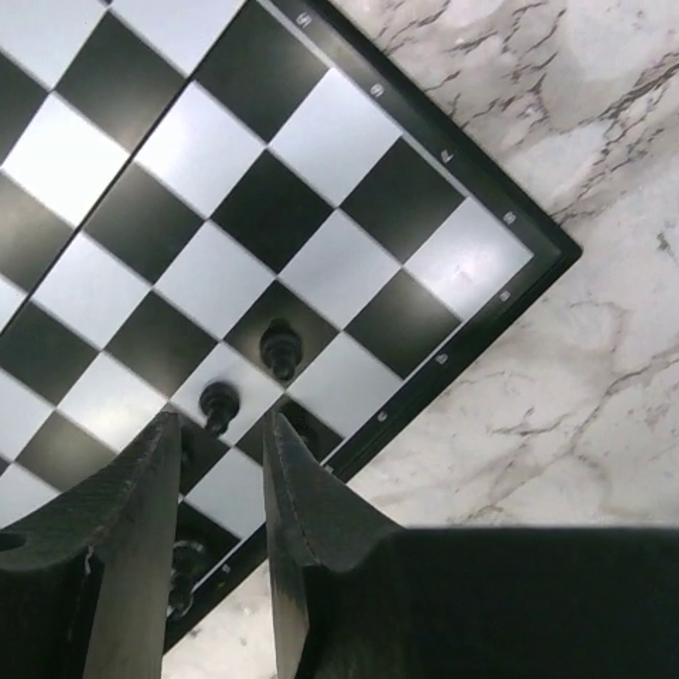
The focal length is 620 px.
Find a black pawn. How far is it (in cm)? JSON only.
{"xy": [217, 399], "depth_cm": 22.9}
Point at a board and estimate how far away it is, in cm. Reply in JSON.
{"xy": [150, 176], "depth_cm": 20.7}
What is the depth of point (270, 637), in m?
0.299
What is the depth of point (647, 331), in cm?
24.2
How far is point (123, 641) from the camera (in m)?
0.078
